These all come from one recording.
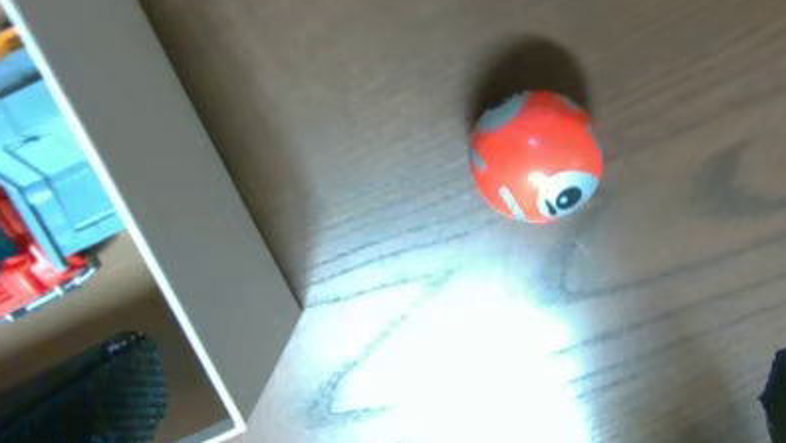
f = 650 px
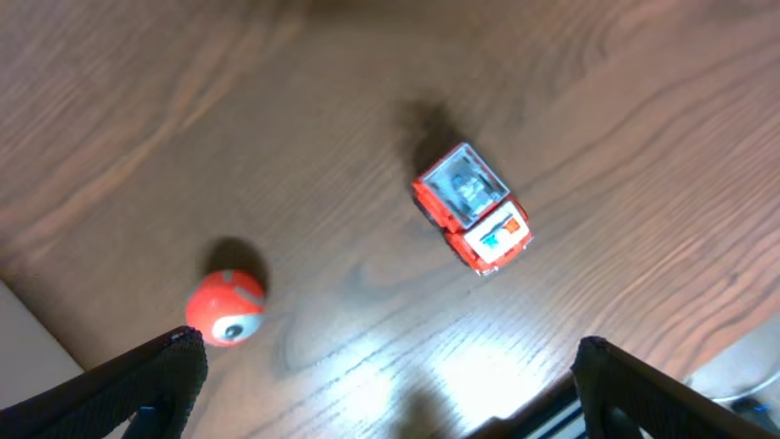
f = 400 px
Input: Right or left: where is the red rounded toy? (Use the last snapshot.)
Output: Left
